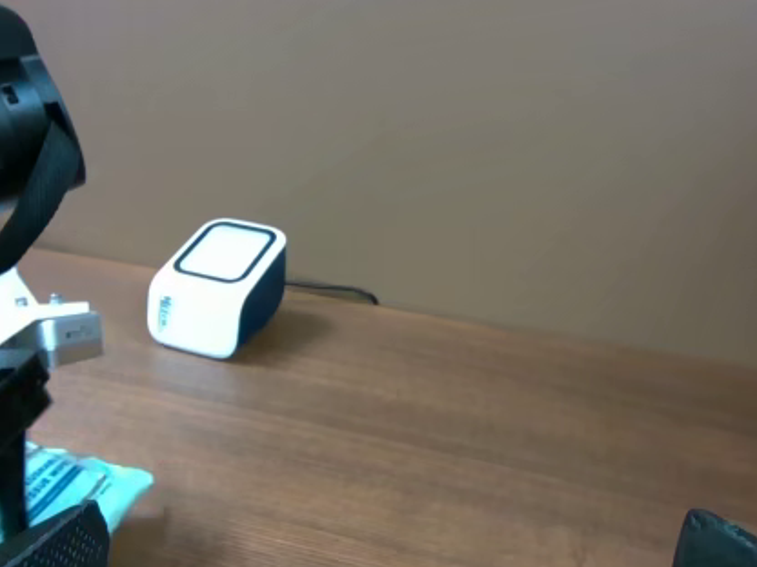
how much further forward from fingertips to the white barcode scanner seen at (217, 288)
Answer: 38.8 cm
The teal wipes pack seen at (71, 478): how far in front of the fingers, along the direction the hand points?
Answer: 16.7 cm
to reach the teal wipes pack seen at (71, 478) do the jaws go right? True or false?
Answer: False
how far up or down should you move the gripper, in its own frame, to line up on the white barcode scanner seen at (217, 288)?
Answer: 11.0 cm down
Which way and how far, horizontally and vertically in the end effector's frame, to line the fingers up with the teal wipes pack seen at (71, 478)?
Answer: 16.5 cm left, then 12.8 cm down
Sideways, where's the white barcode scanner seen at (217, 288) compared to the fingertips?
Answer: 14.8 cm left
